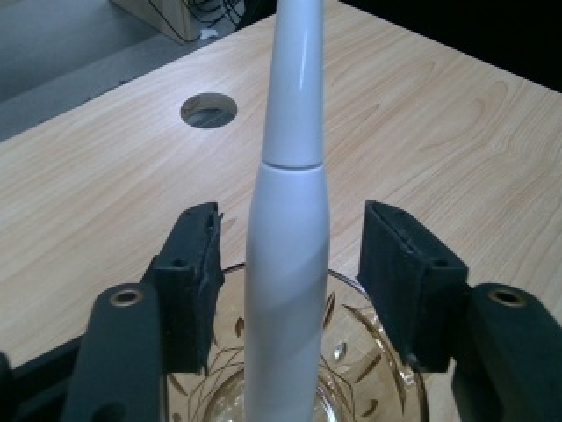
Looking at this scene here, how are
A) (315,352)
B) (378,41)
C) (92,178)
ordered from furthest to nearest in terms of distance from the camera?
(378,41) → (92,178) → (315,352)

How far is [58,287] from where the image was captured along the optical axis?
21.9cm

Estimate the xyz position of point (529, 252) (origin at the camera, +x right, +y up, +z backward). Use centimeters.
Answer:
(15.8, -2.6, -25.5)

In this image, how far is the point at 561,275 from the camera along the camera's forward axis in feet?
0.806

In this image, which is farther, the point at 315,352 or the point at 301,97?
the point at 315,352

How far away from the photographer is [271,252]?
89 millimetres

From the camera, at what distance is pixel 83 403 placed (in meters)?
0.046

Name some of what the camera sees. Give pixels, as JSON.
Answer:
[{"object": "amber cut-glass cup", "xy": [369, 370]}]

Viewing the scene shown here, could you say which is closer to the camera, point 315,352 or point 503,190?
point 315,352

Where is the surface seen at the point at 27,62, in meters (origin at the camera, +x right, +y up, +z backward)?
(-0.932, 0.545, -1.320)

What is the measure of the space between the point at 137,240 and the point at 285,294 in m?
0.178

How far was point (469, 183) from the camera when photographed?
288mm

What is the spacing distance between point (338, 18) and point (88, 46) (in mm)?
1317

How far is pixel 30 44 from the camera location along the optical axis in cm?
138.7

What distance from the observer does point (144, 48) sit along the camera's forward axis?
140.6cm

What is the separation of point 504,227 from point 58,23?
179.7cm

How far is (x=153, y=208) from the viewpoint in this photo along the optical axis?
0.258m

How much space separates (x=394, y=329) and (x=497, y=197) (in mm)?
239
